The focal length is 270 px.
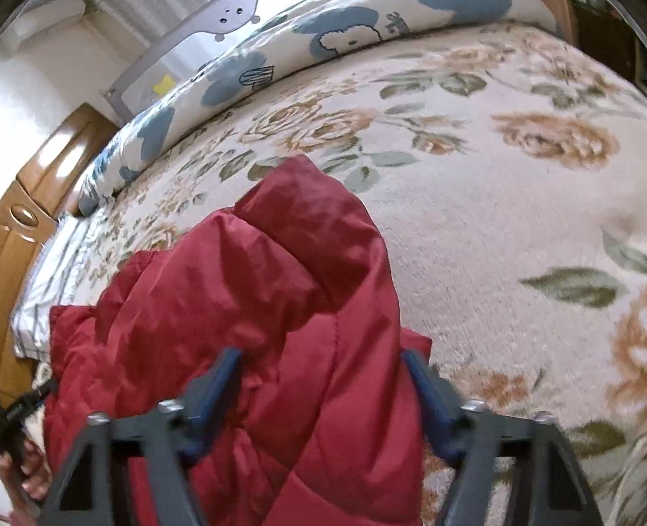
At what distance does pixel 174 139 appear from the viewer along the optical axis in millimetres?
749

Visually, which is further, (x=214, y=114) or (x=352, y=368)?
(x=214, y=114)

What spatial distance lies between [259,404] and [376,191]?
0.232m

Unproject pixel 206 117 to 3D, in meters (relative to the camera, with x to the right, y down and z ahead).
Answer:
(-0.361, -0.462, 0.710)

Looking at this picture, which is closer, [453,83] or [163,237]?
[453,83]

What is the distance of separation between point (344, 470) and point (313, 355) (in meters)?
0.047

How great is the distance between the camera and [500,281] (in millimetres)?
168

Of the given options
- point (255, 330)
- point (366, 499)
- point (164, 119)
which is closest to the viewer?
point (366, 499)

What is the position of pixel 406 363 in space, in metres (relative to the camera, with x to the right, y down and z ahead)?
(0.034, 0.040, 0.100)

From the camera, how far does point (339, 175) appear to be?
316 millimetres

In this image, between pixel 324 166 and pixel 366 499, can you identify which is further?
pixel 324 166

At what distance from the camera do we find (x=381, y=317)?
4.22 inches

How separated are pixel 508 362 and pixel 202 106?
0.901 m

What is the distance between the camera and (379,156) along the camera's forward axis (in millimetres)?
302

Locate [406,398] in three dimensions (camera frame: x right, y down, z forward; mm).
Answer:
(31, 51, 90)

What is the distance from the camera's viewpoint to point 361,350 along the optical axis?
100mm

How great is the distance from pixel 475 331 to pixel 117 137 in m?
1.458

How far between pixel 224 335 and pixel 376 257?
8.0 cm

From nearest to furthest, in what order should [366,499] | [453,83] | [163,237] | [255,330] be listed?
[366,499] → [255,330] → [453,83] → [163,237]

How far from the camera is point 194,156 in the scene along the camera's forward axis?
1.991 ft

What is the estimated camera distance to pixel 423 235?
22.1 centimetres

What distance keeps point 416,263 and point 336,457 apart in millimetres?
164

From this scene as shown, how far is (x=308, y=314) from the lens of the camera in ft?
0.386
